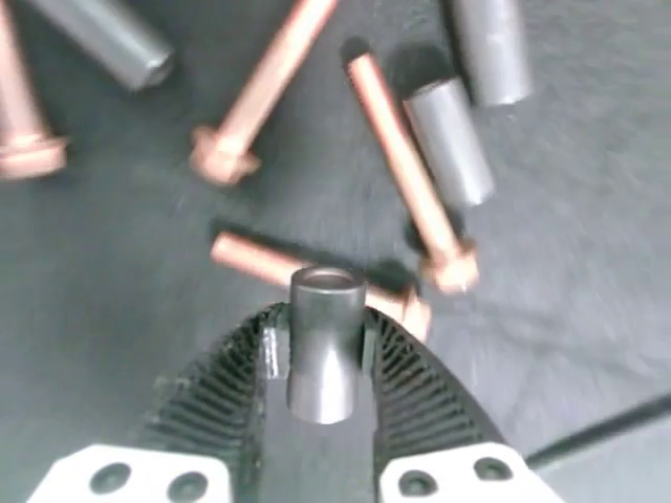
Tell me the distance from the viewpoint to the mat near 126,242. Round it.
From the viewpoint of this photo, the mat is 7 inches away.
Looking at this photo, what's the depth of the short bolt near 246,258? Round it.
In this image, the depth of the short bolt near 246,258 is roughly 7 inches.
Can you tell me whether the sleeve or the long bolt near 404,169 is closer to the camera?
Comparing the sleeve and the long bolt near 404,169, the smaller distance from the camera belongs to the sleeve.
